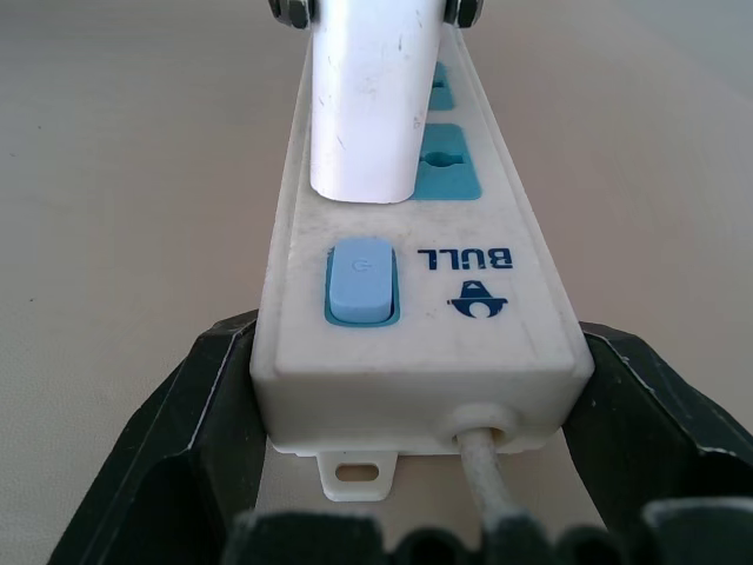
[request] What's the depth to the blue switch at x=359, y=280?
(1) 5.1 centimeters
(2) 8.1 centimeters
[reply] (2)
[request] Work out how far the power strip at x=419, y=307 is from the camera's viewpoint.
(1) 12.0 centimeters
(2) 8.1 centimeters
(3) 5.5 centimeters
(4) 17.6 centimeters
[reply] (2)
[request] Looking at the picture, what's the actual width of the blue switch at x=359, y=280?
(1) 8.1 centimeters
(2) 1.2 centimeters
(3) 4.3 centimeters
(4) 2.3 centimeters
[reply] (2)
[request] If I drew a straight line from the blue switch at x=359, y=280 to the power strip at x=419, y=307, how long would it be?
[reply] 1.1 centimeters
